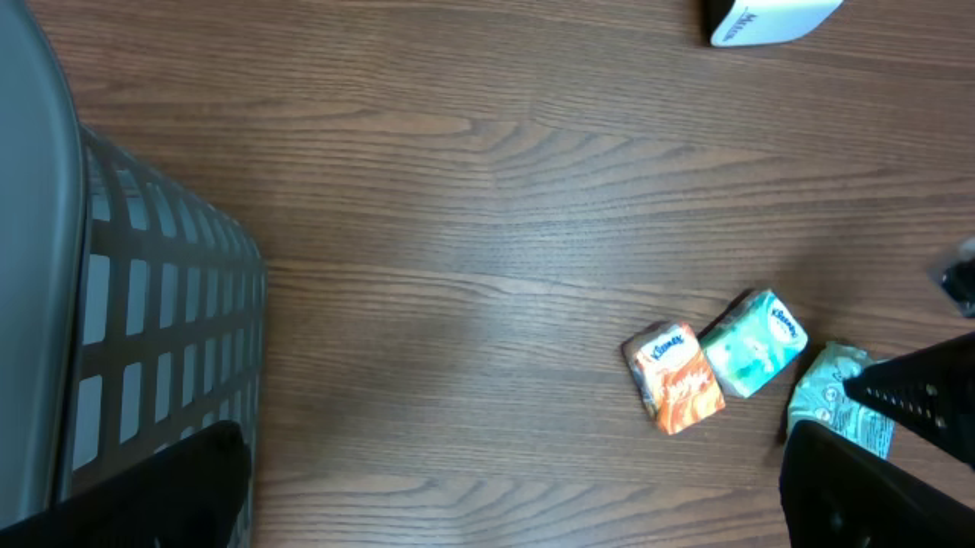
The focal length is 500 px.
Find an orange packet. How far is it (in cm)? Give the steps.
Pixel: (675, 379)
Endpoints: (649, 329), (696, 422)
Size in pixels = sqrt((696 - 649)^2 + (422 - 329)^2) = 104 px
Physical size: about 7.8 cm
Depth = focal length * physical size / size in pixels = 500 * 7.8 / 104 = 37.5 cm
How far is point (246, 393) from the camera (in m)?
0.320
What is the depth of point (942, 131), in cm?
43.2
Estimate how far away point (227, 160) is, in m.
0.378
